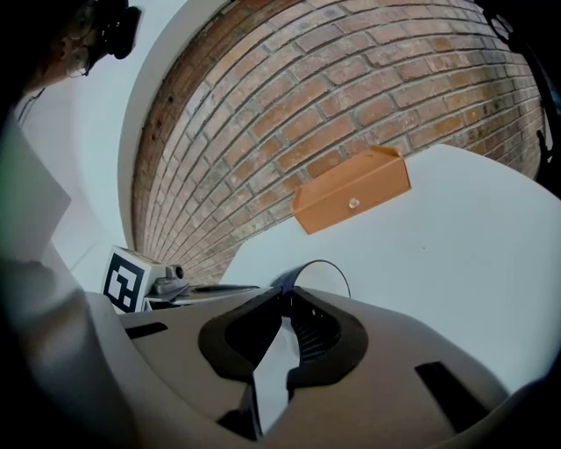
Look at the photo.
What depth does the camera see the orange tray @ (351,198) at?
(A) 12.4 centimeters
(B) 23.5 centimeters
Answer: (B)
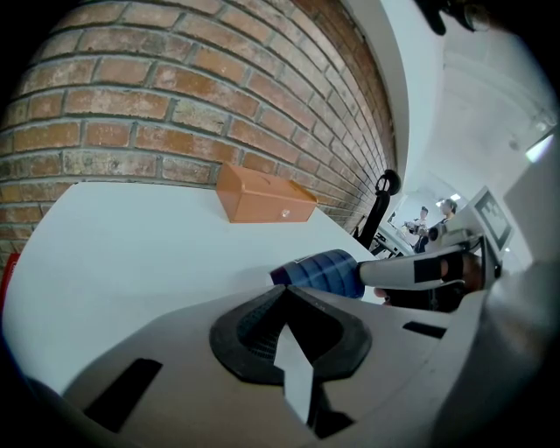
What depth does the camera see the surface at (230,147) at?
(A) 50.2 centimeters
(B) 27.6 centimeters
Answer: (B)
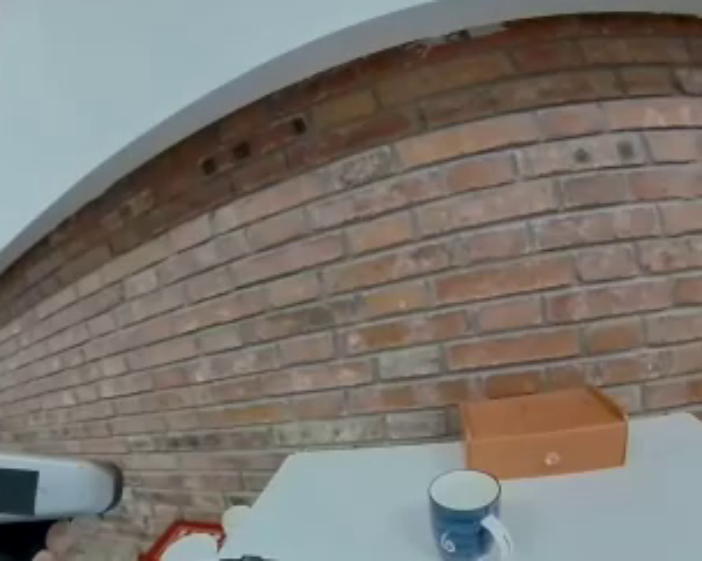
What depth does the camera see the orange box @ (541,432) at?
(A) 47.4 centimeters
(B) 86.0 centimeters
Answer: (A)
